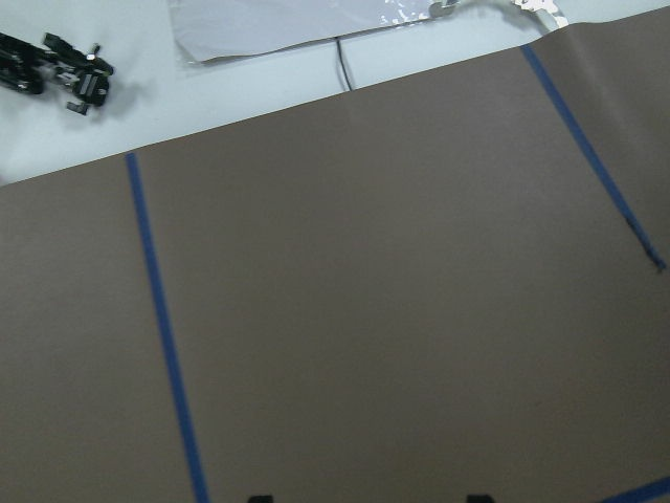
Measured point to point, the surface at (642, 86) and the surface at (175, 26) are 49.5 cm apart.
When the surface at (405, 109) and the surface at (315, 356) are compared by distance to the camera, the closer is the surface at (315, 356).
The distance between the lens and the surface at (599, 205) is 42.5 cm.
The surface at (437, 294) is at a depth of 40.4 cm.
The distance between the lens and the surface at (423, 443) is 36.6 cm.
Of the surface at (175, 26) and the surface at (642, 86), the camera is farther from the surface at (175, 26).
